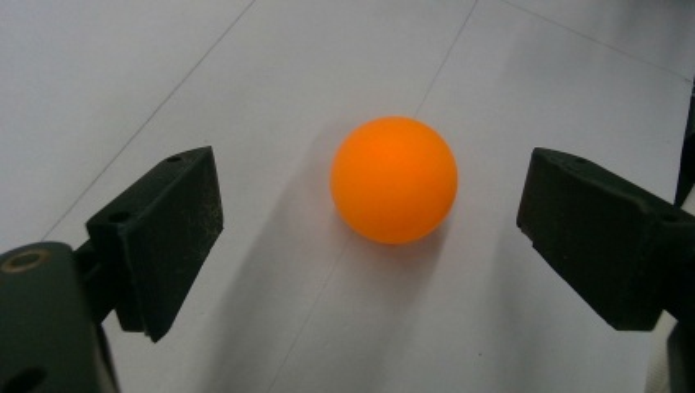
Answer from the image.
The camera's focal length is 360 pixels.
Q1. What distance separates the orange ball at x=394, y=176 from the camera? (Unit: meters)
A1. 0.099 m, roughly.

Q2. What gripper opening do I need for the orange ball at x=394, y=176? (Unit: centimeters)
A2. Around 3.7 cm across.

